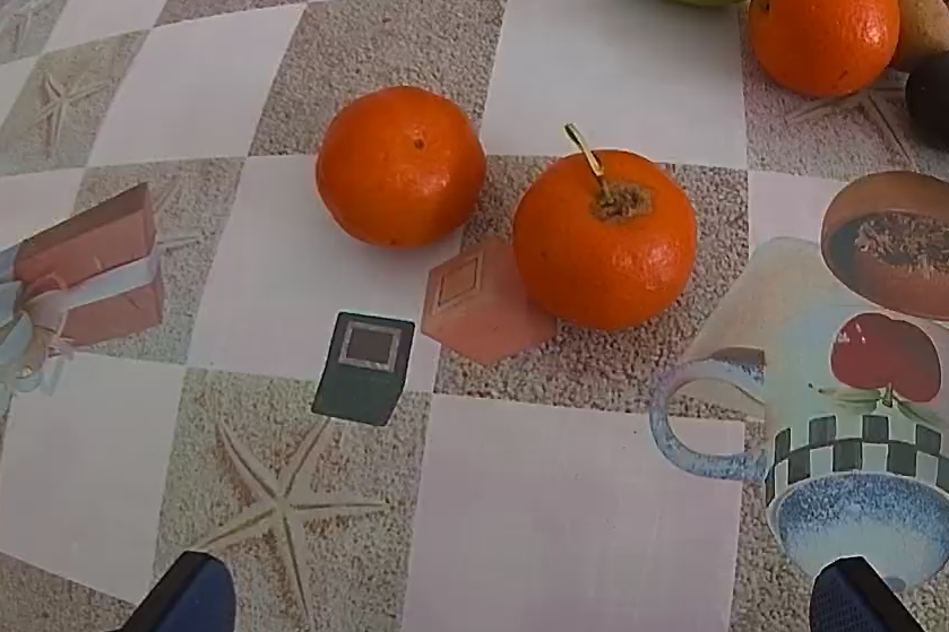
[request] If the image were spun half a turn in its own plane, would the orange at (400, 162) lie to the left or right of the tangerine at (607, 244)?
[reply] Right.
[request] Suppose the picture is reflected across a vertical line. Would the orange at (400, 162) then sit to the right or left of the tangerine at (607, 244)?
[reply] Right.
